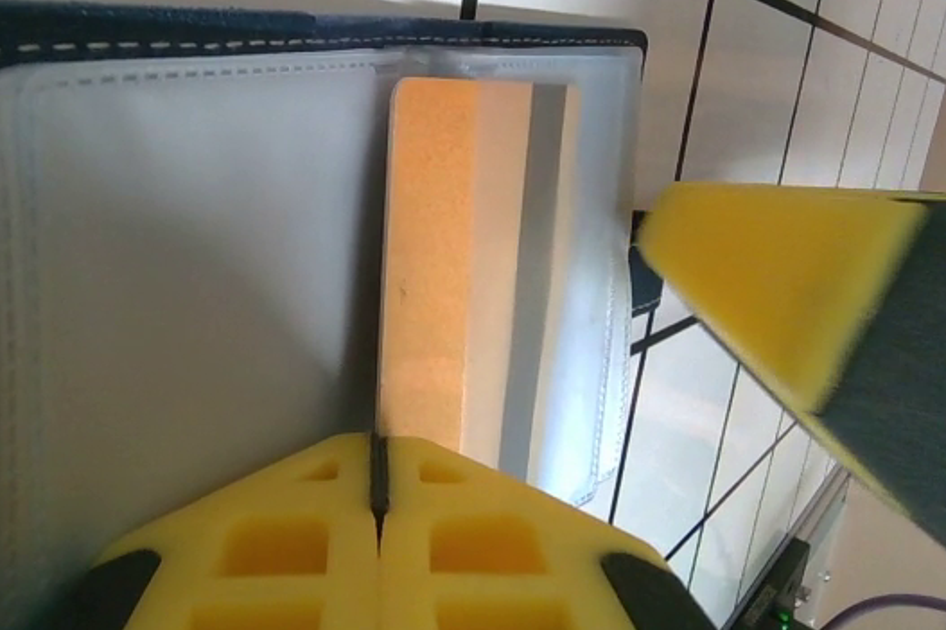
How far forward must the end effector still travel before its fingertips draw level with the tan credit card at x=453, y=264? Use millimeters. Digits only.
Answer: 15
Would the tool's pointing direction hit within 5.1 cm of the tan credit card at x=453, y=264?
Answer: yes
